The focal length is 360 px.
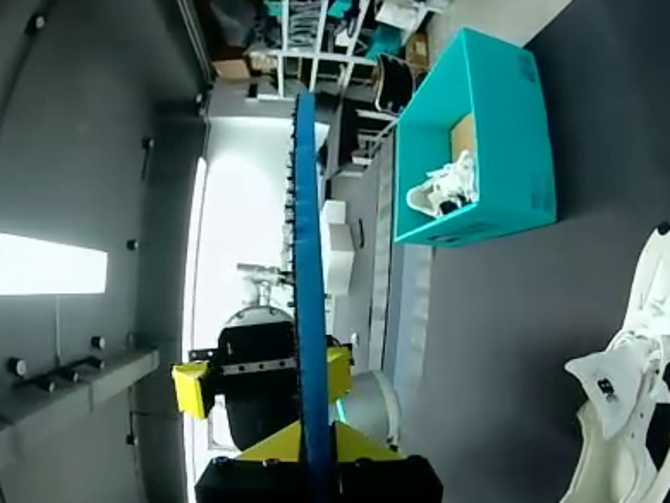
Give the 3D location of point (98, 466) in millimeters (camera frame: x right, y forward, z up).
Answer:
(-2889, 3111, -2542)

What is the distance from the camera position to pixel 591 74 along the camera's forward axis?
351 millimetres

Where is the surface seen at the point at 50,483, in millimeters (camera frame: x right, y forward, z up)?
(-2769, 2116, -2162)

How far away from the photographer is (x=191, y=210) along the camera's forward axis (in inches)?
182.38

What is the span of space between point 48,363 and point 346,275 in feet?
9.474

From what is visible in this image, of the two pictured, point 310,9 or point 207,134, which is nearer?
point 310,9

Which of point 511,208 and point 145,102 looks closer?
point 511,208

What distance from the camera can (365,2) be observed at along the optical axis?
9.158 feet

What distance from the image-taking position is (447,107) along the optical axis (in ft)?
2.331

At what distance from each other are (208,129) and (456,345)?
16.156ft

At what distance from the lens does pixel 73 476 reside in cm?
252.9

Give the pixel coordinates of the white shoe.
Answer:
(641, 366)

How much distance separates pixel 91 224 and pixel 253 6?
9.234 feet

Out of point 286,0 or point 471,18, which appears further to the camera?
point 286,0

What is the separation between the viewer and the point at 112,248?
3826mm

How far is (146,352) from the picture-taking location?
166.99 inches

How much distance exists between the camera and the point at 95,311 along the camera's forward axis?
3.433 meters

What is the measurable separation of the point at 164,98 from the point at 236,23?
229.7 cm
